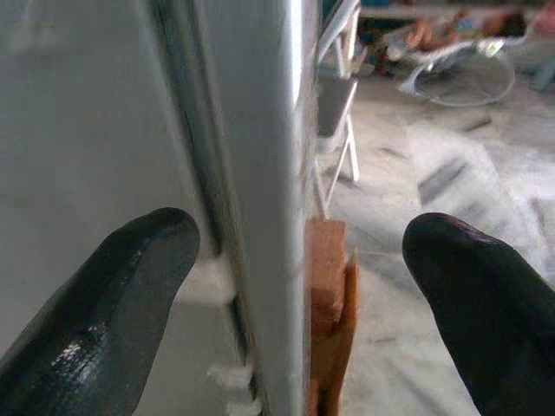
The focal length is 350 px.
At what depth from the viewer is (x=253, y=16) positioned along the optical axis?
0.319 feet

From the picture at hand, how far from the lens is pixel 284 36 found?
10.2 cm

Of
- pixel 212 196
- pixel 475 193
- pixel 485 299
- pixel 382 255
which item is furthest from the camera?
pixel 475 193

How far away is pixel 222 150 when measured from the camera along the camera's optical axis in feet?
0.40

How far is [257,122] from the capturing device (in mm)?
119

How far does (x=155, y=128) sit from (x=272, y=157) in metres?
0.04

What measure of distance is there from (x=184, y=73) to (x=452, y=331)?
10.3 cm

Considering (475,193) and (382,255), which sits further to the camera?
(475,193)

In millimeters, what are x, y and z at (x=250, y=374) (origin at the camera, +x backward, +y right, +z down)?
(-290, -25, 138)

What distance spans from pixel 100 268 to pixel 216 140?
0.221 feet

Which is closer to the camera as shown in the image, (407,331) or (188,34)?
(188,34)

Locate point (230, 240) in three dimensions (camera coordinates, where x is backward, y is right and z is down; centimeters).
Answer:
(-16.8, -2.4, 1.6)

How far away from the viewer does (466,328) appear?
0.07 metres

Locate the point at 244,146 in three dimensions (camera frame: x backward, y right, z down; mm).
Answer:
(-125, -13, -22)

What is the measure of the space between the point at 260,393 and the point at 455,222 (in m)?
0.30

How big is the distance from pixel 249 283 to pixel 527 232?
3.786ft

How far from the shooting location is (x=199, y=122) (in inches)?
4.69

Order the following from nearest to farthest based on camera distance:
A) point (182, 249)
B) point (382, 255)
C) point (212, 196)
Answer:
point (182, 249)
point (212, 196)
point (382, 255)

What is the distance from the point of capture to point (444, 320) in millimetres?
84

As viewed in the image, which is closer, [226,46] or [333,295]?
[226,46]

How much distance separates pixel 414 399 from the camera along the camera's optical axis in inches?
30.09

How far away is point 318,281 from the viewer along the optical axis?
763 mm
